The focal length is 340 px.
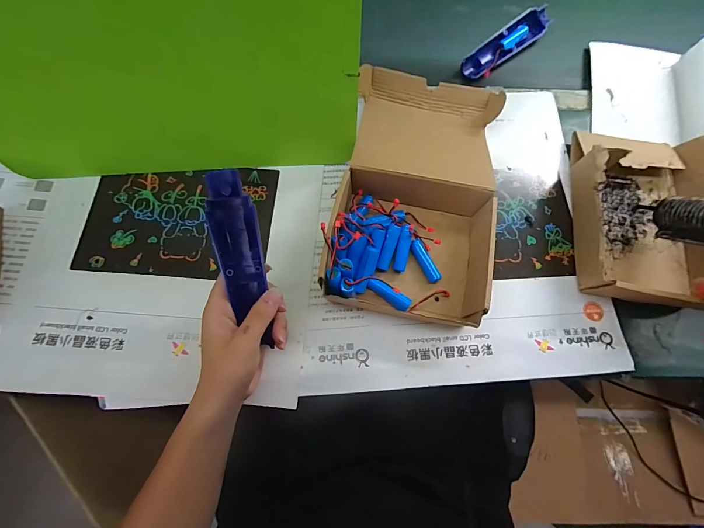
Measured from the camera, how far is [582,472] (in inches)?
26.75

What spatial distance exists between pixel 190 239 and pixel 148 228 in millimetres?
48

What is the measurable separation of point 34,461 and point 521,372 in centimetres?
86.9

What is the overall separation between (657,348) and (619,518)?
50.4cm

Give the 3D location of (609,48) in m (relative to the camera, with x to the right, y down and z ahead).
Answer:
(0.370, -0.309, 0.486)

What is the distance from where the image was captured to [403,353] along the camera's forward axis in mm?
357

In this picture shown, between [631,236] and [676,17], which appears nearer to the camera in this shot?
[631,236]

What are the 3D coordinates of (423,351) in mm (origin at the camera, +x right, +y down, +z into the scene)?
(76, 93, 359)

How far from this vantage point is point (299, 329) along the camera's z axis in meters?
0.358

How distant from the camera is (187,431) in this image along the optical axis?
0.295 meters

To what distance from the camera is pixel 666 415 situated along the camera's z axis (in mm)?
726

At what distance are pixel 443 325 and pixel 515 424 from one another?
0.431 meters

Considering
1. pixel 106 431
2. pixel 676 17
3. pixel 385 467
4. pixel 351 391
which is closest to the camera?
pixel 351 391

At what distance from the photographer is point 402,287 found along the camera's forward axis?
0.374 m

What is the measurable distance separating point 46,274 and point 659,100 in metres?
0.786

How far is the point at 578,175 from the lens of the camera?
0.406 metres

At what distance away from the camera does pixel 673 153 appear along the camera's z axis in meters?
0.420

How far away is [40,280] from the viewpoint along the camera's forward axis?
0.356 meters

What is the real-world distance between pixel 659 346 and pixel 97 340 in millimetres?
602

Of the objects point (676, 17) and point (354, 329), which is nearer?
point (354, 329)

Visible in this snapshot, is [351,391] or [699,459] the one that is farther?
[699,459]

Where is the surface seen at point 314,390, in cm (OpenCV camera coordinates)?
(-3.9, 12.9, 34.6)

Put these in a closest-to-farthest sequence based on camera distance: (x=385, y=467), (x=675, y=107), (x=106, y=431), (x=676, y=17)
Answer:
(x=385, y=467) → (x=675, y=107) → (x=676, y=17) → (x=106, y=431)
